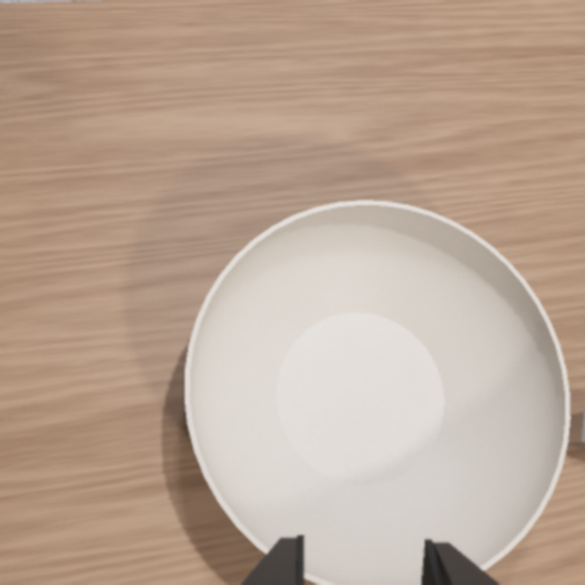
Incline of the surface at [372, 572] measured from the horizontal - 56°
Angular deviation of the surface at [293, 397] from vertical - 90°
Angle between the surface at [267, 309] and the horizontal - 34°
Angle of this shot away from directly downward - 18°
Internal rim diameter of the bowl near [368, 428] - 4.3 in
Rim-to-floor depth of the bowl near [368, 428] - 1.1 in
